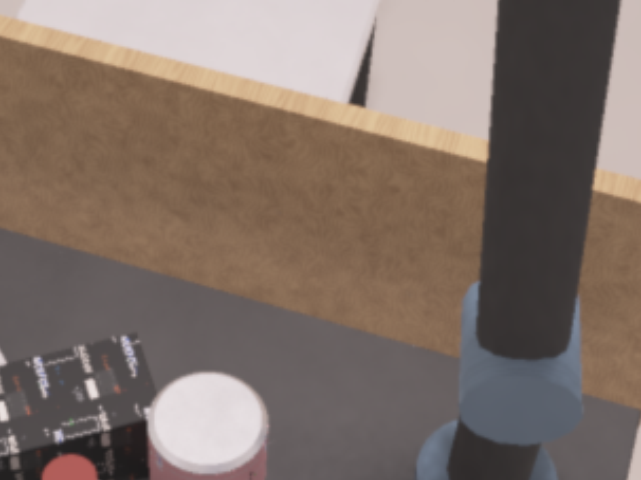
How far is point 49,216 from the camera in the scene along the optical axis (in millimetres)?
1215

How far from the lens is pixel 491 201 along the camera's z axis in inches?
30.81

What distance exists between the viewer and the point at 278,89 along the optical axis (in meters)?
1.056

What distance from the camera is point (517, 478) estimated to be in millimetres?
965

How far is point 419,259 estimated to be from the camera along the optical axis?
3.667 feet

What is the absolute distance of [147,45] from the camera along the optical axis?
6.265 ft

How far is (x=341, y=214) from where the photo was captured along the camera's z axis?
3.632 feet

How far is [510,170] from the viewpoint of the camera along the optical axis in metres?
0.750
